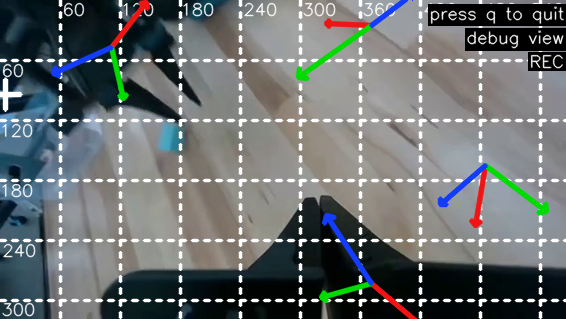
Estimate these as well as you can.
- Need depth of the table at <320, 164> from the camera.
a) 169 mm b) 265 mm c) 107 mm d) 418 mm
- b
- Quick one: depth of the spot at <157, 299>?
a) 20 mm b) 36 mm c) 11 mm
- b
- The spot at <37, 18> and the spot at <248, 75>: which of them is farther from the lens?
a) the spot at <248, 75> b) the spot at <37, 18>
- a
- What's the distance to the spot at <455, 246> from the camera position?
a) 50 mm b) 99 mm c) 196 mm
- c
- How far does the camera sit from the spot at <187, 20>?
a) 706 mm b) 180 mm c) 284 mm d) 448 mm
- d
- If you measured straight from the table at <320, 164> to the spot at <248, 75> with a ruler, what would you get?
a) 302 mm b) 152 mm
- b
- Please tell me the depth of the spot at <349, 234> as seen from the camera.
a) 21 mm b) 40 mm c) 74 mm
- c
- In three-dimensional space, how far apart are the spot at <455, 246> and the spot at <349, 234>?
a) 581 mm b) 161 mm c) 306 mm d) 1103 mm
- b
